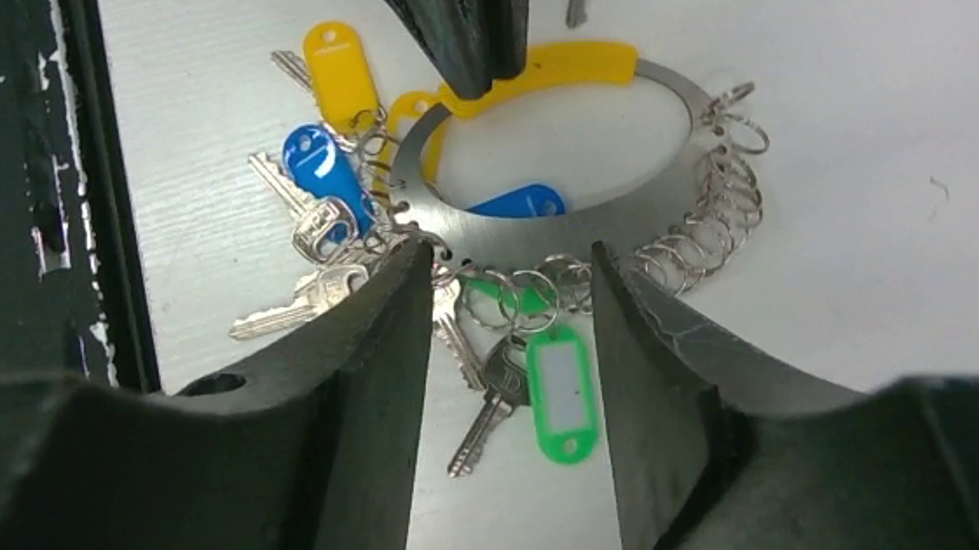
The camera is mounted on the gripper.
To drag the blue tag near [318, 166] toward the centre of the photo, which way should it be pulled, right or left? Right
To shift a digital zoom from framing the green tag near [559, 365] to framing the blue tag near [318, 166], which horizontal direction must the view pan in the image, left or right? Left
